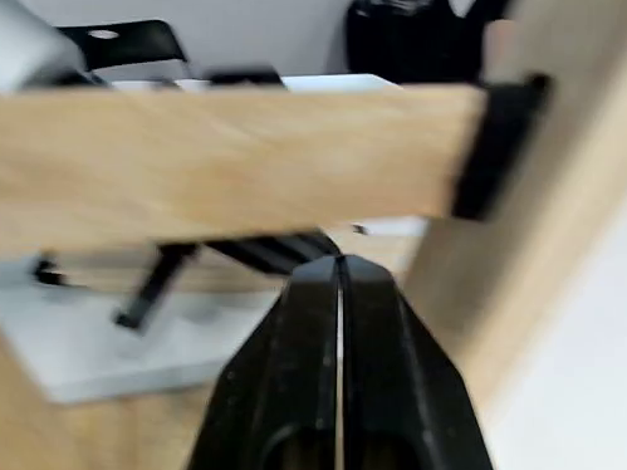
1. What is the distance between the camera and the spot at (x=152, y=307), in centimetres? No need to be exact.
20 cm
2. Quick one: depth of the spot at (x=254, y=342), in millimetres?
68 mm
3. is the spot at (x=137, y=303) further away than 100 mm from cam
Yes
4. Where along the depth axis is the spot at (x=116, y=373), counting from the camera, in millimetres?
188 mm
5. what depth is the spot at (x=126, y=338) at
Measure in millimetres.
205 mm
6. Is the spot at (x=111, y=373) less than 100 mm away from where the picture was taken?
No
